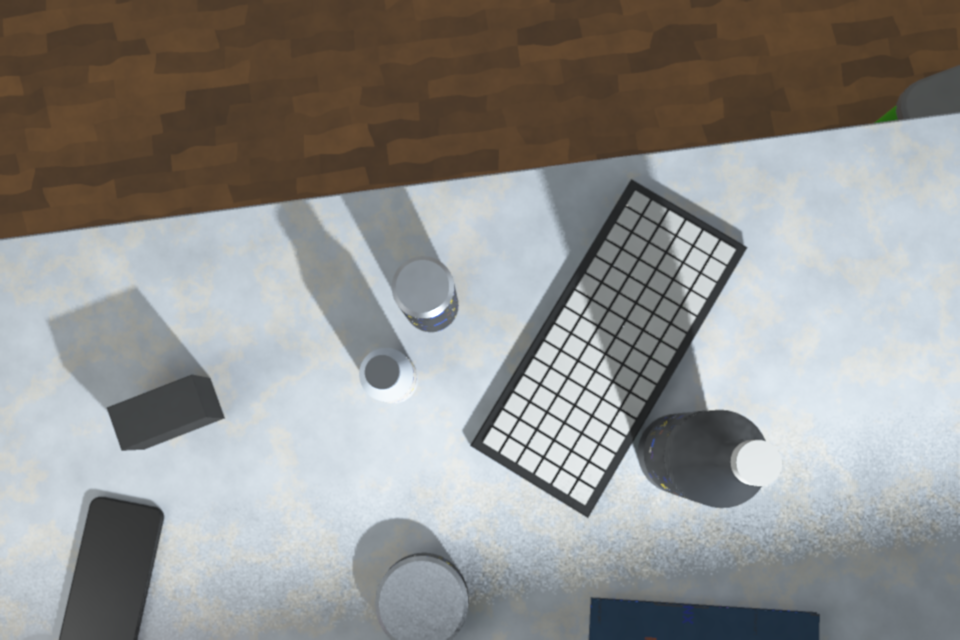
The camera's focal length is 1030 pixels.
**Question:** which of the point at column 574, row 134 and the can @ column 425, row 293 does the camera see from farther away
**Answer:** The point at column 574, row 134.

**Question:** Give me the depth of the bottle @ column 388, row 375.
**Answer:** About 888 mm.

**Question:** So how far away from us is the box @ column 165, row 413 in this picture?
**Answer:** About 928 mm.

**Question:** Can you tell how far the point at column 789, row 399 is from the camera?
**Answer:** About 988 mm.

**Question:** Find the distance between the point at column 932, row 582 and the camera.
**Answer:** About 968 mm.

**Question:** Not the pixel distance, the real one: how far is the bottle @ column 388, row 375 from the can @ column 425, row 293?
**Answer:** About 80 mm.

